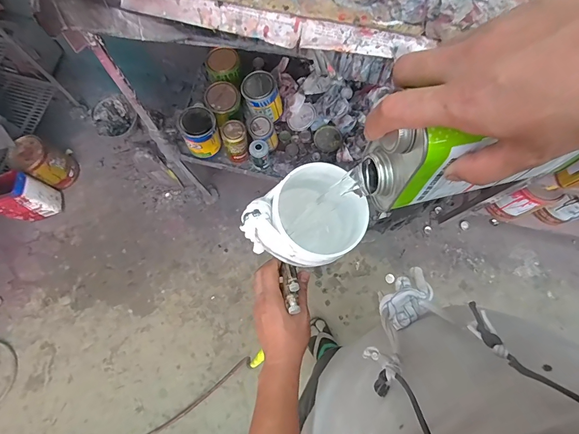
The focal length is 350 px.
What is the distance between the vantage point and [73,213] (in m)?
1.509

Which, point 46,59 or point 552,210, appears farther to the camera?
point 46,59

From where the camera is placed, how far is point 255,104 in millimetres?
1017

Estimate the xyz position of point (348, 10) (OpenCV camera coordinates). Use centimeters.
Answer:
(8.2, -28.7, 48.5)

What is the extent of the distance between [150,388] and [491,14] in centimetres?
146.4

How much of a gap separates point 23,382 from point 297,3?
64.11 inches

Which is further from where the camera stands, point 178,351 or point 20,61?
point 20,61

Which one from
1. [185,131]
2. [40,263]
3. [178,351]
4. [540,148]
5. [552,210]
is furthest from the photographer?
[40,263]

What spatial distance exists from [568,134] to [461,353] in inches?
8.09

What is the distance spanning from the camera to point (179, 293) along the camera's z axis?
1395 mm

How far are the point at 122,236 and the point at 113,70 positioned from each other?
898 millimetres

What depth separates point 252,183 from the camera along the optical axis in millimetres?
1460

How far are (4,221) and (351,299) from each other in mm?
1526

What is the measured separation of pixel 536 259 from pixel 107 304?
1.764m

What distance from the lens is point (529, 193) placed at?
1043mm

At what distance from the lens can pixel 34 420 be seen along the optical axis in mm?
1297

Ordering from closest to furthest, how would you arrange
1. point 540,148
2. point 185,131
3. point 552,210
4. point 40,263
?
1. point 540,148
2. point 185,131
3. point 552,210
4. point 40,263

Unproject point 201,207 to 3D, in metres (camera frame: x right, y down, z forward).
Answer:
(-0.372, -0.038, 1.475)

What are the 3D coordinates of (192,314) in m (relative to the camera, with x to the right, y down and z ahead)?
(-0.382, 0.382, 1.370)

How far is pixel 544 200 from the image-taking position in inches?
40.88

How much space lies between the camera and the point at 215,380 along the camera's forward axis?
129.7 centimetres

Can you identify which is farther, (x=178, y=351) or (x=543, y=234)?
(x=543, y=234)

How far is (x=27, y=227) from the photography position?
1.516 metres
